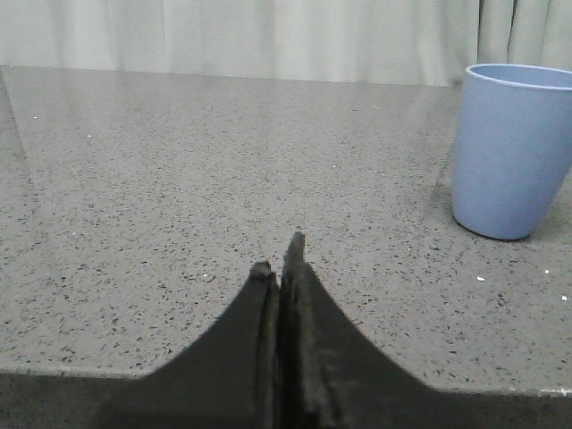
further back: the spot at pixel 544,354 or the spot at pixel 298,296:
The spot at pixel 544,354
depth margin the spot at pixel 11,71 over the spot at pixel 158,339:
0.518m
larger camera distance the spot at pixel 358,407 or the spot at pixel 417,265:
The spot at pixel 417,265
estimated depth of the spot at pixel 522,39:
0.728m
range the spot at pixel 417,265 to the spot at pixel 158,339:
0.155m
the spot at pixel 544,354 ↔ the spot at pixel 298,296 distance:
0.170m
